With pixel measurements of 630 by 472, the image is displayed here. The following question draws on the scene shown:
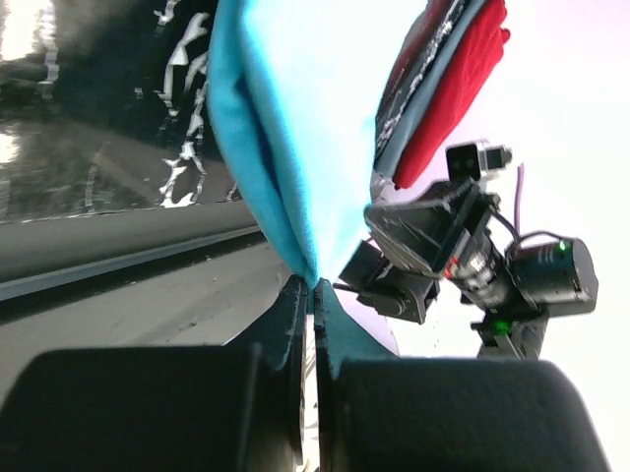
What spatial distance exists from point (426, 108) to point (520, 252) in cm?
20.7

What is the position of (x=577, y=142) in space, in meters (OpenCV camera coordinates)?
(0.450, -0.169, 0.655)

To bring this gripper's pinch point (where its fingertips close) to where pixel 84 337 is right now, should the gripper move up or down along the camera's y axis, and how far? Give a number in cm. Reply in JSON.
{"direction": "down", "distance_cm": 2.8}

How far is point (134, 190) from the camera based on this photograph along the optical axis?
0.16m

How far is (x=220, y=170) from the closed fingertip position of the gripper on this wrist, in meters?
0.09

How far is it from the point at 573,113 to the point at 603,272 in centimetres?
28.4

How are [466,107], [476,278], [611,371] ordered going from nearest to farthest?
[476,278], [466,107], [611,371]

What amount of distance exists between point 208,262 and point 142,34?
0.501 ft

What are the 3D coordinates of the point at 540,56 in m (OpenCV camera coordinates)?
(0.386, -0.315, 0.653)

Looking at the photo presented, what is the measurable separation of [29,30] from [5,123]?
25 millimetres

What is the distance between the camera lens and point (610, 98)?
2.063ft

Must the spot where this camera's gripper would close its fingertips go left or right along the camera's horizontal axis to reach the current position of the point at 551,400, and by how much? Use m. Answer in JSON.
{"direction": "right", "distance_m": 0.021}

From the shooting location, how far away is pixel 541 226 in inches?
27.45

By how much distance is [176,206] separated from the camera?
190 mm

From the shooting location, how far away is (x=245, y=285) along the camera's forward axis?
0.33 meters

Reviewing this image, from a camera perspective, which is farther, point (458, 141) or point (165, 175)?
point (458, 141)

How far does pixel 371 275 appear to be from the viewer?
49.3 centimetres

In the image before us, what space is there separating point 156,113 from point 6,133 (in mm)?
51

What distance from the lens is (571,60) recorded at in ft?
2.10

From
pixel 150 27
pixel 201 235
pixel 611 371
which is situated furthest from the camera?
pixel 611 371

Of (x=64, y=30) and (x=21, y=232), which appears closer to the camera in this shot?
(x=64, y=30)

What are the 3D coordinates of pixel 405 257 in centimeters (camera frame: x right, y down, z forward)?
(7.9, 1.6, 34.4)

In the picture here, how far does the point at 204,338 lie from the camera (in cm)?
31.8

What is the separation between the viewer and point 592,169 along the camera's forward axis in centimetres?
65.4

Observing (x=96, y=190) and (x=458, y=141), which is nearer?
(x=96, y=190)

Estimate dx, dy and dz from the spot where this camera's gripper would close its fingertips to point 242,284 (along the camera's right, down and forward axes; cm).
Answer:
(-6.1, 1.9, 17.7)

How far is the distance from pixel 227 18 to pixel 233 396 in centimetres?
12.8
